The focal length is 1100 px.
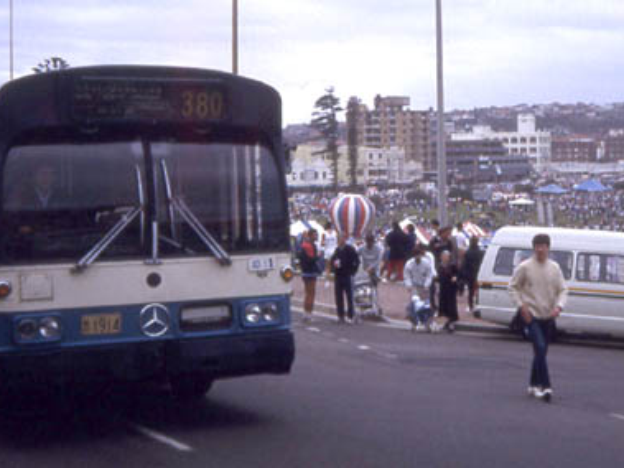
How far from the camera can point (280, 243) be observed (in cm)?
928

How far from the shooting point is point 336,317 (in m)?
22.7

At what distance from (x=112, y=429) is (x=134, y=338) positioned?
134 centimetres

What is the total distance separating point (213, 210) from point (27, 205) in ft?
4.75

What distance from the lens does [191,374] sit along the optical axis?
8.84m

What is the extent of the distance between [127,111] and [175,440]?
263 centimetres

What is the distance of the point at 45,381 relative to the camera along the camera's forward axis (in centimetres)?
832

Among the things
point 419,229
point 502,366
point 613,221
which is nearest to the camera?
point 502,366

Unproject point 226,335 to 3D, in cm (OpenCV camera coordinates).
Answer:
(-68, 81, 893)

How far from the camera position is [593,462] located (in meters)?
7.99

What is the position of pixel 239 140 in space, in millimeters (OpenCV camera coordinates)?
(-600, -774, 9242)

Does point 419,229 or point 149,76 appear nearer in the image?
point 149,76

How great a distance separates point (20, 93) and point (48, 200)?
32.7 inches

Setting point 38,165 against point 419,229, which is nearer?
point 38,165

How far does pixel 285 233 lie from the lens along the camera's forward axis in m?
9.36

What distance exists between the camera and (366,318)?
2215 centimetres

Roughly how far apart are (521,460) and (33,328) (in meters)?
3.73

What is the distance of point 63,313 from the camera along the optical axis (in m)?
8.40

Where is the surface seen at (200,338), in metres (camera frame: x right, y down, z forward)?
(-0.88, 0.83, 8.81)

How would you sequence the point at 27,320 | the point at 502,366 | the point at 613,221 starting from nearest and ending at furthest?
1. the point at 27,320
2. the point at 502,366
3. the point at 613,221

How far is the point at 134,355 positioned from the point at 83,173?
56.7 inches

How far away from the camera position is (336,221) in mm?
45129
